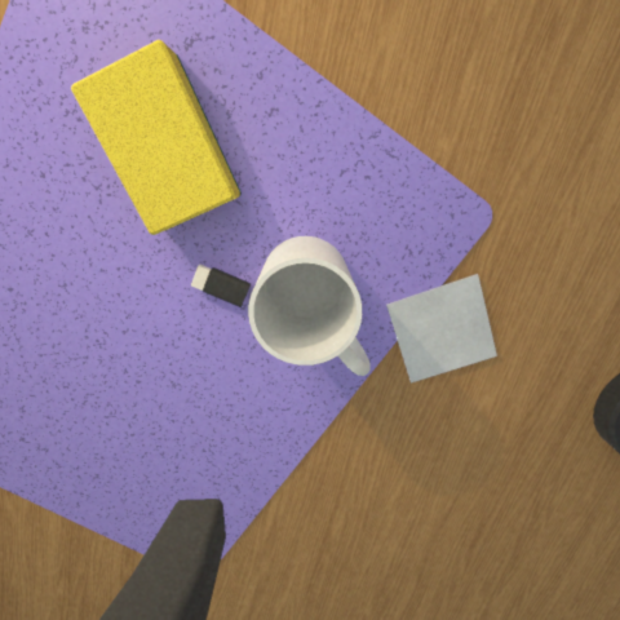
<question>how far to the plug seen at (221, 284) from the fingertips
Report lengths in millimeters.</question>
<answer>Around 260 mm</answer>
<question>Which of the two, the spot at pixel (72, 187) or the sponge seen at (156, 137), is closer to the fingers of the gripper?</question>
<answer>The sponge seen at (156, 137)</answer>
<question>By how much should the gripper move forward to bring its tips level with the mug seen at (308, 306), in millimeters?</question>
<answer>Around 252 mm</answer>
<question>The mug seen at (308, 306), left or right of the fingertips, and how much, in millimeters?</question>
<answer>Left: 26 mm</answer>
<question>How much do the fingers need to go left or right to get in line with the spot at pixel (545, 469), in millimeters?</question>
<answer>Right: 197 mm</answer>
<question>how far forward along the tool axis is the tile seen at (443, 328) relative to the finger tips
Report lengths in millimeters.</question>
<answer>Around 255 mm</answer>
